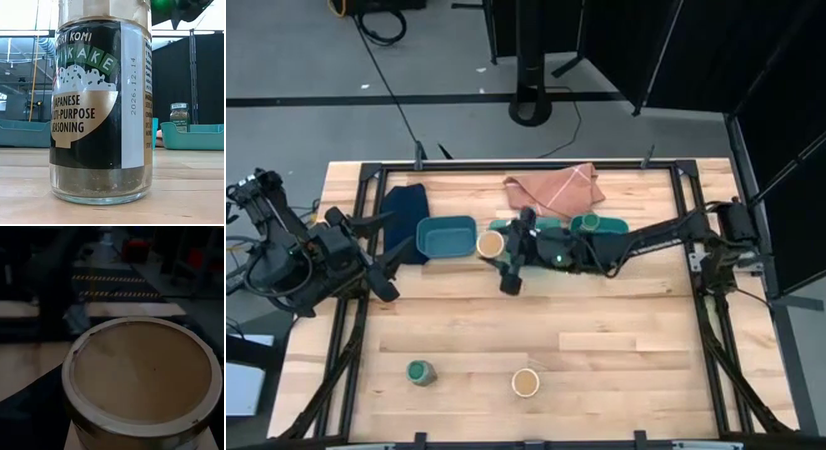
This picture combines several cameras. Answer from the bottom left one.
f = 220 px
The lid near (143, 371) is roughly 0.058 m across.
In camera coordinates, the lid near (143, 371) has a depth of 0.094 m.
